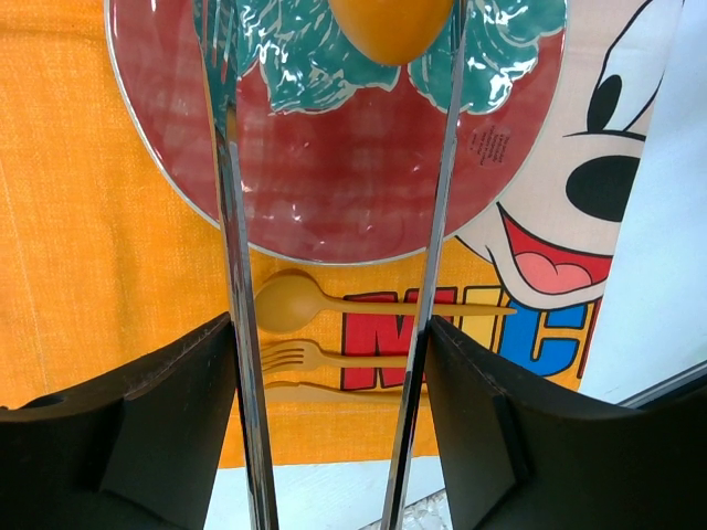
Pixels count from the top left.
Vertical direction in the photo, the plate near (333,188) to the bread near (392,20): up.
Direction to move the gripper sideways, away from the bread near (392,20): left.
